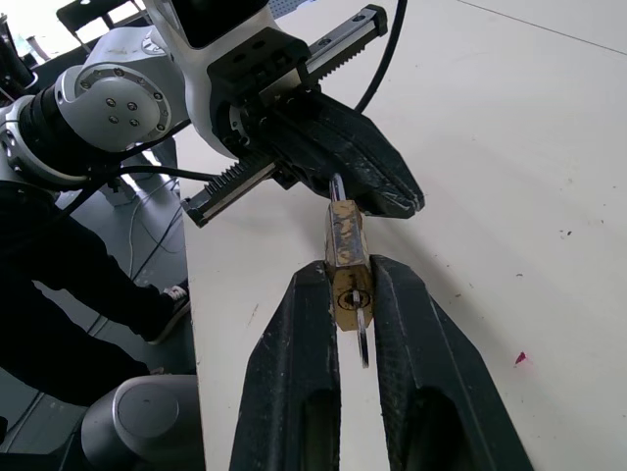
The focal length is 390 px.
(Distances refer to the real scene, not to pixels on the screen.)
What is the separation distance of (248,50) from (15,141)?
18.8 centimetres

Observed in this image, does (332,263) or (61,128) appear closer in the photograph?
(332,263)

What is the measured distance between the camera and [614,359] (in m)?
0.172

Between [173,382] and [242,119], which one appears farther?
[173,382]

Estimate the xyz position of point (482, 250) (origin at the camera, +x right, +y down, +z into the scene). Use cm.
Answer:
(10.4, 0.9, 23.0)

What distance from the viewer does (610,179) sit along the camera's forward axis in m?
0.233

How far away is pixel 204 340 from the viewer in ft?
0.837

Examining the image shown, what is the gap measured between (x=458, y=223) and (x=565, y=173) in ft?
0.250

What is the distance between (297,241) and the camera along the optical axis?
0.931 feet

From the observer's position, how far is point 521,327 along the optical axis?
194 mm

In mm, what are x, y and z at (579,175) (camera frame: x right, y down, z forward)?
(172, -38, 242)

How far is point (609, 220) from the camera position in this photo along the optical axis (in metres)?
0.216

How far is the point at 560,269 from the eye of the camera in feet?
0.678

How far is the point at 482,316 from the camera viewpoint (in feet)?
0.670

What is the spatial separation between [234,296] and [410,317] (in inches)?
8.43

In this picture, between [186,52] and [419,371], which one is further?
[186,52]

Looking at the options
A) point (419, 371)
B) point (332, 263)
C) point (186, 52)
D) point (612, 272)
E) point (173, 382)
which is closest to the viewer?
point (419, 371)

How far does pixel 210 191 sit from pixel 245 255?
134 millimetres

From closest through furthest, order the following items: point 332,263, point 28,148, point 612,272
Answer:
point 332,263
point 612,272
point 28,148

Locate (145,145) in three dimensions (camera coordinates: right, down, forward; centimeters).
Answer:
(-10.9, -6.0, 25.5)

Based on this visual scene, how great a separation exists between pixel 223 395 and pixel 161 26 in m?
0.194

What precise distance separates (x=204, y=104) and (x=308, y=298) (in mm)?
124

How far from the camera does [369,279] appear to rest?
91 mm
